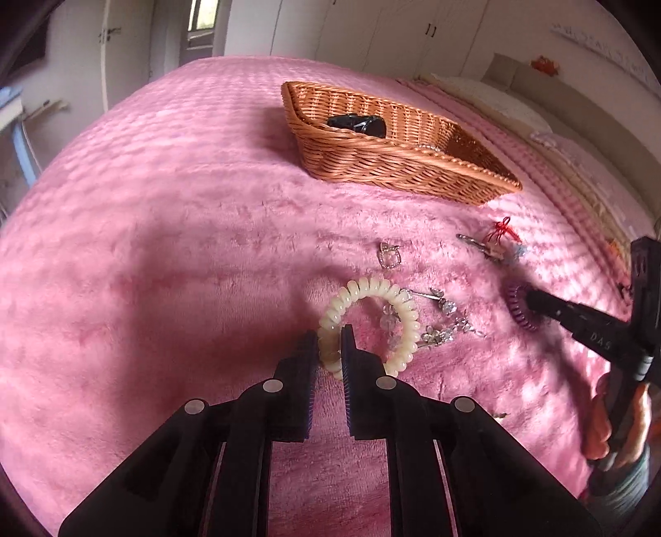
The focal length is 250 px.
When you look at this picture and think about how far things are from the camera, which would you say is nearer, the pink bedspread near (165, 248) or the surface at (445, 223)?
the pink bedspread near (165, 248)
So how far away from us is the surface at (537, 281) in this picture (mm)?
about 221 millimeters
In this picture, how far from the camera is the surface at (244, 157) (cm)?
about 22.2 centimeters
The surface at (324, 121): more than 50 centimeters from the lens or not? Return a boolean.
false
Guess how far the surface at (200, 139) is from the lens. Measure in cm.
about 23.2 centimeters
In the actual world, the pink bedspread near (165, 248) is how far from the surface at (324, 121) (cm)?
about 26.9 centimeters
